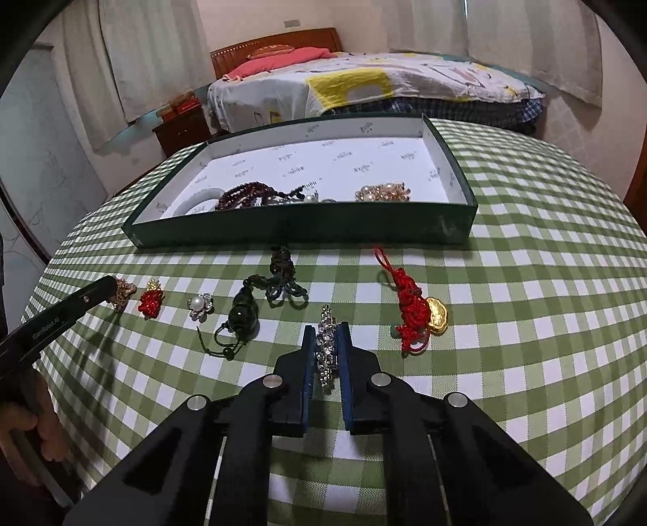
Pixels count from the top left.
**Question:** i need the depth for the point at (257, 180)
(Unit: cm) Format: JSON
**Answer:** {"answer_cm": 25.8}

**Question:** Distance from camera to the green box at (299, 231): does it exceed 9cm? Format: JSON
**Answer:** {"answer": true}

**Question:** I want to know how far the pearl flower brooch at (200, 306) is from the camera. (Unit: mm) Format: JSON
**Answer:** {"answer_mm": 151}

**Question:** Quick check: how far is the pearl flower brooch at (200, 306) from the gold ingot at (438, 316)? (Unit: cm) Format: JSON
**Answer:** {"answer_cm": 14.8}

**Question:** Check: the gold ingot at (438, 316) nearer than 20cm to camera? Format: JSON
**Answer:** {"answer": true}

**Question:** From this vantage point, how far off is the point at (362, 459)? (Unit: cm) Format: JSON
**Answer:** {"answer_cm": 8.7}

